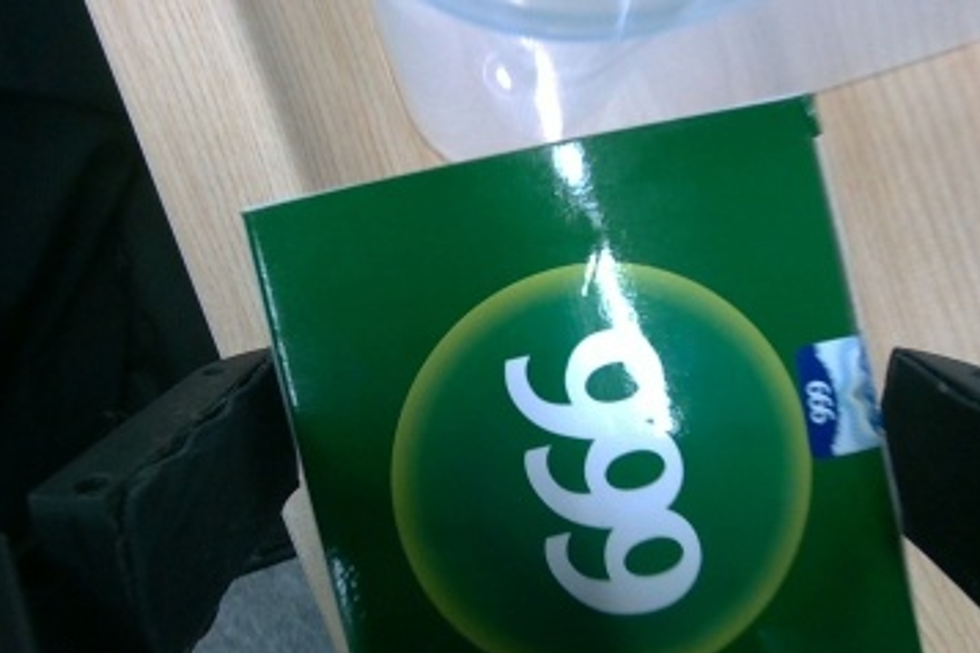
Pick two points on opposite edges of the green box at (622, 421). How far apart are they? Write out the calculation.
Physical span ≈ 7.5 cm
Edges: (308, 484), (865, 373)
Apparent span = √((865 − 308)² + (484 − 373)²) = 568 px
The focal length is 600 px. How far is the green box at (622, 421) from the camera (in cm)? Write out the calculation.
Depth = focal length × physical span ÷ apparent span = 600 × 7.5 ÷ 568 = 7.9 cm
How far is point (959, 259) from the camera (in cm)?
15.9
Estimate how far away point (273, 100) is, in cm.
14.6
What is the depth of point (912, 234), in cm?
15.8
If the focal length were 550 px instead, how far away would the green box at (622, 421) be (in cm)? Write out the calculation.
Depth = focal length × physical span ÷ apparent span = 550 × 7.5 ÷ 568 = 7.3 cm
